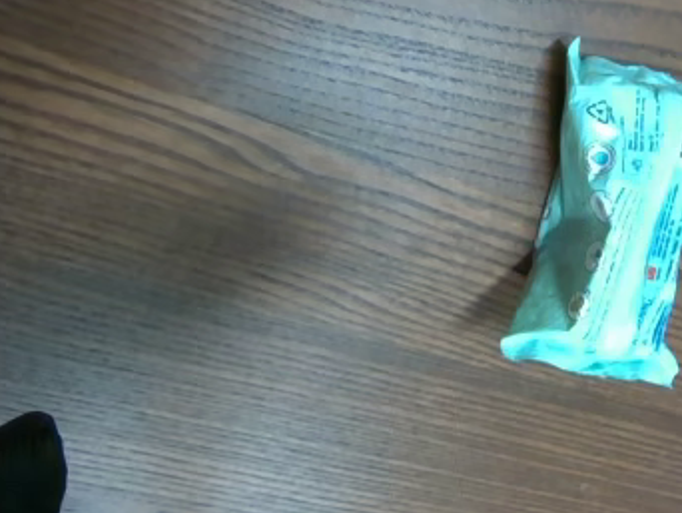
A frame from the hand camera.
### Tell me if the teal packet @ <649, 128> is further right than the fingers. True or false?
true

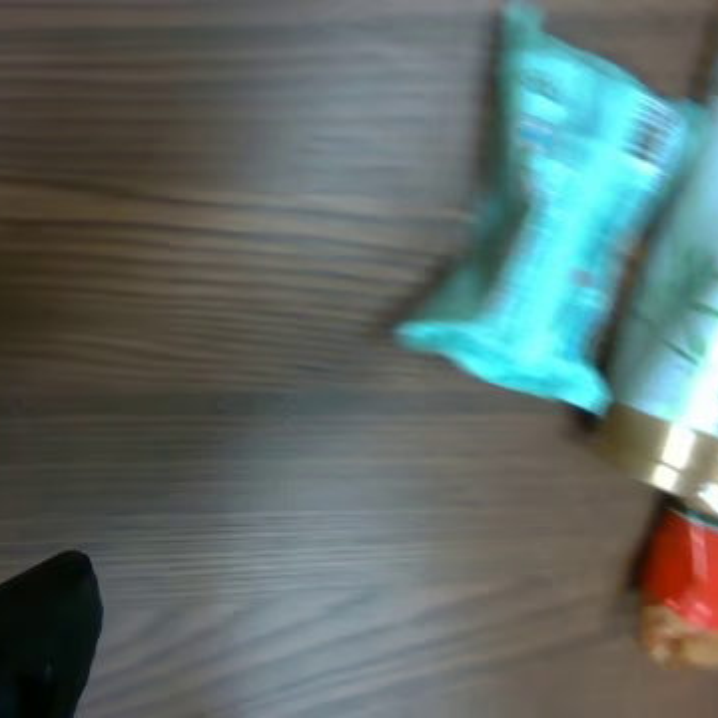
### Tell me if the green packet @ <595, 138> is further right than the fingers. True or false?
true

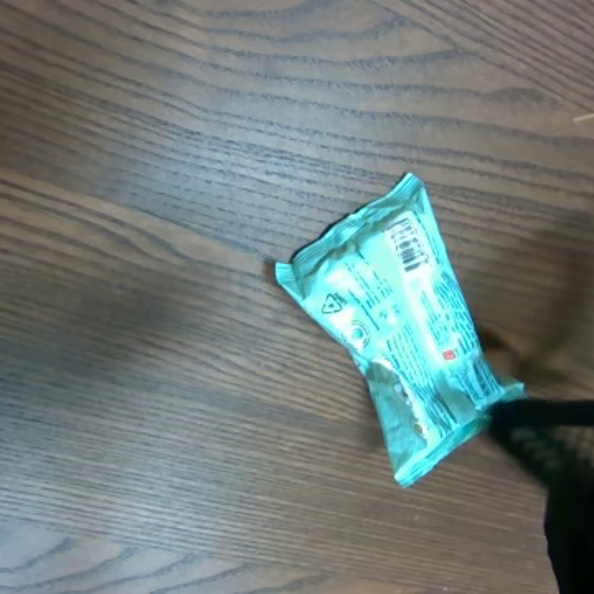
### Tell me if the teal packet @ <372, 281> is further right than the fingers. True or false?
true

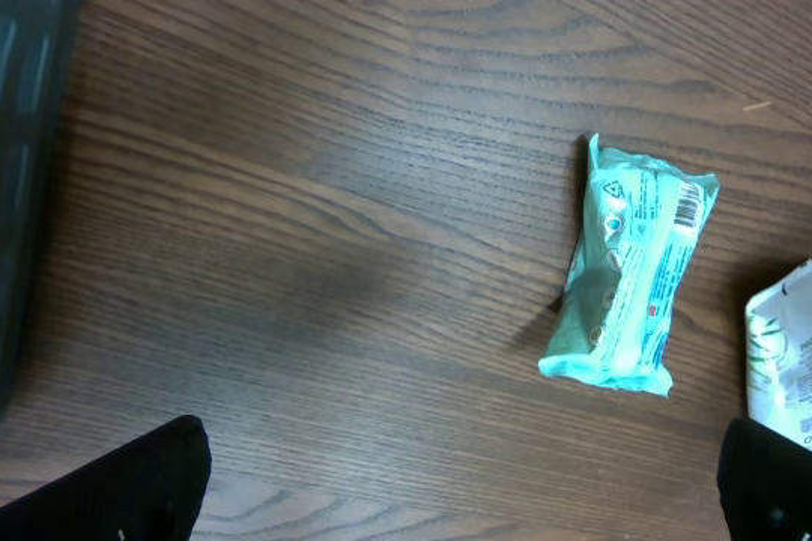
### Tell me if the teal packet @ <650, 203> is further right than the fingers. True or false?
true

